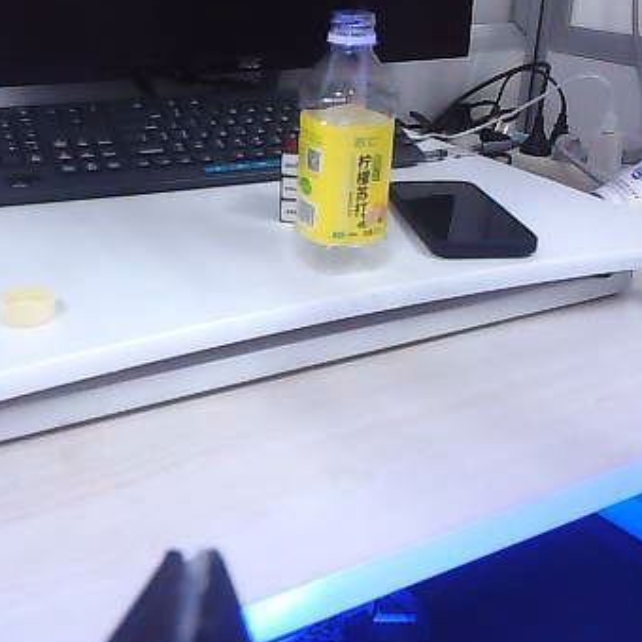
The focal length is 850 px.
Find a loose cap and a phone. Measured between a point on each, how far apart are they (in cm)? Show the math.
Loose cap: at (29, 306), depth ~ 51.0 cm
Phone: at (463, 216), depth ~ 69.0 cm
Difference across the image ~ 30.2 cm
Depth difference = 69.0 - 51.0 = 18.0 cm
Total distance = sqrt(difference across the image**2 + depth difference**2) = sqrt(30.2**2 + 18.0**2) = 35.2 cm
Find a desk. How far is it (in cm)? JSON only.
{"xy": [286, 489], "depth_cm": 46.3}
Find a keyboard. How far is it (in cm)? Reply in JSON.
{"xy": [116, 144], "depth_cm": 78.1}
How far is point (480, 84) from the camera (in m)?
1.154
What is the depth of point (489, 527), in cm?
45.0
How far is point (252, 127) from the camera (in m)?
0.835
